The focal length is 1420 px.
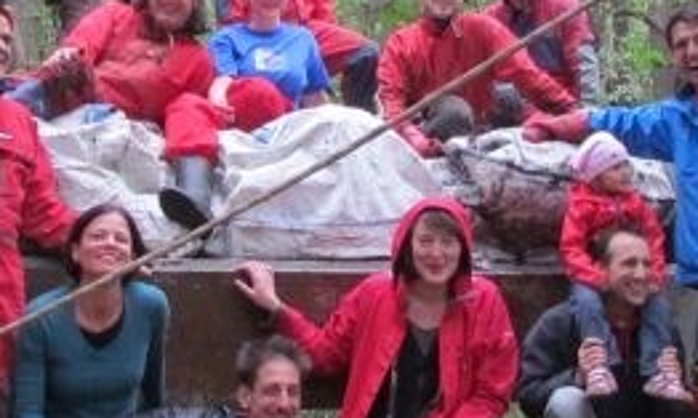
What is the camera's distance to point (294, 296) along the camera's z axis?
4470mm

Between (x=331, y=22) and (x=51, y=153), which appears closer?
(x=51, y=153)

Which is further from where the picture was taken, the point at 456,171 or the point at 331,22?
the point at 331,22

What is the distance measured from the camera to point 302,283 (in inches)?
176

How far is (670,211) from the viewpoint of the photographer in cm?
513

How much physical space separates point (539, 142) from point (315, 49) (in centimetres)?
113

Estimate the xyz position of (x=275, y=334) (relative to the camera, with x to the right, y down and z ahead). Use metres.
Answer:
(-0.22, 0.38, 4.30)

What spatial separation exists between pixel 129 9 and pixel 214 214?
123cm

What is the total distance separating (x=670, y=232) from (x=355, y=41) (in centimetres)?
176

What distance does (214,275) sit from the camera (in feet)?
14.2

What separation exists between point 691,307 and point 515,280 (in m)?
0.77

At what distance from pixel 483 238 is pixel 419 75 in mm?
1243

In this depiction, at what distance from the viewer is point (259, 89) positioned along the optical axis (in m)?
5.35

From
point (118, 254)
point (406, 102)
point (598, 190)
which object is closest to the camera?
point (118, 254)

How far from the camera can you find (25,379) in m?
3.95

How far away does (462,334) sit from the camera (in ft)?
14.3

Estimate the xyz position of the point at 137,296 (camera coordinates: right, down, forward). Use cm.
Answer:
(-61, 25, 404)

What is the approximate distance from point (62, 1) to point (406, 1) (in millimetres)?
7042

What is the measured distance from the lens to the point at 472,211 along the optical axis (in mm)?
4896

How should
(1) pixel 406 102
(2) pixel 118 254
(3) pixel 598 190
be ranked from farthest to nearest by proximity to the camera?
(1) pixel 406 102, (3) pixel 598 190, (2) pixel 118 254

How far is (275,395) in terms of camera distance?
3945 millimetres

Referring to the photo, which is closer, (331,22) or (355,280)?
(355,280)

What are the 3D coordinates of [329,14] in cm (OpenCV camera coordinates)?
(-10, -91, 669)
